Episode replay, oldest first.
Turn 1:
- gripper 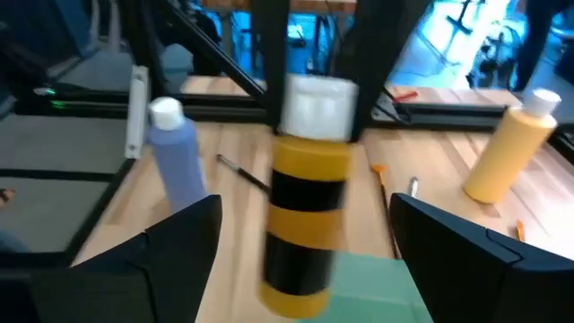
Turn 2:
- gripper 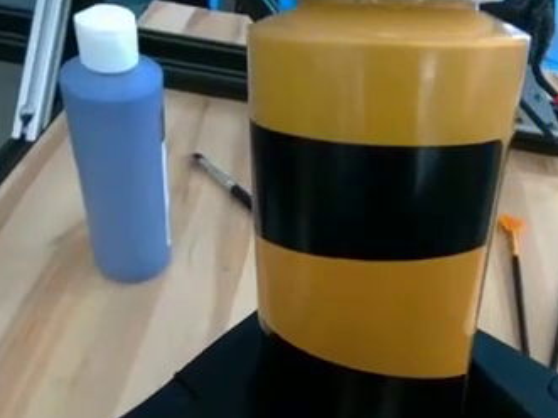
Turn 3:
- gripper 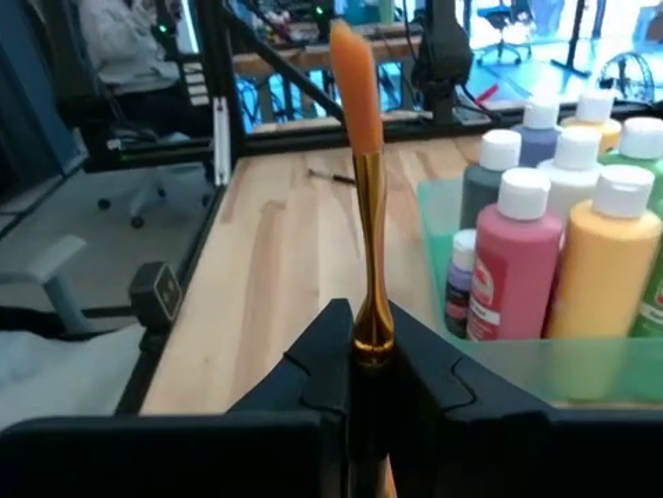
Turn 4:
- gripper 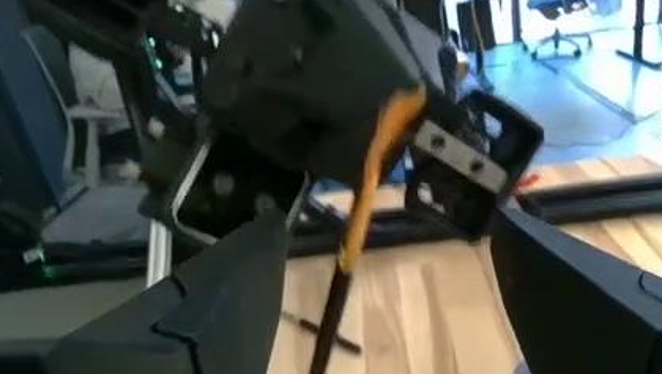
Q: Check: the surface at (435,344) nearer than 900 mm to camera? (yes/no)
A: Yes
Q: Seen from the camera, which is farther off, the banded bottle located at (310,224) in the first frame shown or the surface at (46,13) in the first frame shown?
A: The surface at (46,13) in the first frame shown, by depth.
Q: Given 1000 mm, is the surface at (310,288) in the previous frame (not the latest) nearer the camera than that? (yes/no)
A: Yes
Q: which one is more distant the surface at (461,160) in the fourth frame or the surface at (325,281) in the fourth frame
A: That would be the surface at (325,281) in the fourth frame.
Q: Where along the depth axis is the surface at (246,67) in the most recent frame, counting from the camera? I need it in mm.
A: It's roughly 150 mm from the lens.
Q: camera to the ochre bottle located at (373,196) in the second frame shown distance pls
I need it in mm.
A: The depth is 63 mm.
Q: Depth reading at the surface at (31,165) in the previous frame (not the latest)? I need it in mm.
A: It's about 2895 mm away.
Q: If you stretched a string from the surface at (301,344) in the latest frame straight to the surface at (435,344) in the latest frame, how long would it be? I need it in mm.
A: Estimated: 135 mm.
